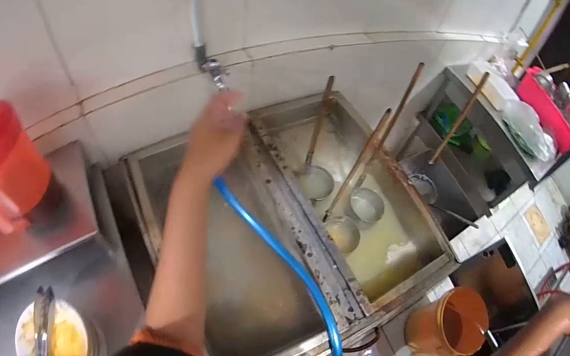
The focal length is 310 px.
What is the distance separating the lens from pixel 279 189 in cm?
70.5

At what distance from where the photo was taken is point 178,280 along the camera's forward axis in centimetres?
32.0

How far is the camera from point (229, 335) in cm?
65.1

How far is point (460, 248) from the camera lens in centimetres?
170.2

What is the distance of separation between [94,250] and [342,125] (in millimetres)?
736

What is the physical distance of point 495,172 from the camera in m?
1.303

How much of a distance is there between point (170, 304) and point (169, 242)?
72 mm

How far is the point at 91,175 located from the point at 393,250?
77.0 cm

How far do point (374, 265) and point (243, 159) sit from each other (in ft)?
1.362

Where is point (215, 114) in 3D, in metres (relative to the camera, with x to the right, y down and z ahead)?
(-0.083, -0.080, 0.372)

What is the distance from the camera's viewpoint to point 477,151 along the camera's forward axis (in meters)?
1.314

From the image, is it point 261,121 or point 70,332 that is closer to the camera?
point 70,332

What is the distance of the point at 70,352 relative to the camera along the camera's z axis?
1.214 feet

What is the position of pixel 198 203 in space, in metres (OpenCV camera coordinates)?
(-0.096, 0.028, 0.337)

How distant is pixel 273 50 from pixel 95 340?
73.3 centimetres

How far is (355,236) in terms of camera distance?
733mm

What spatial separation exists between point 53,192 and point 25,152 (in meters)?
0.148

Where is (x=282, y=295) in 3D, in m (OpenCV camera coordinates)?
(-0.003, 0.251, 0.636)

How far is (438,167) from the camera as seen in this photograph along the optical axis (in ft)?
3.606
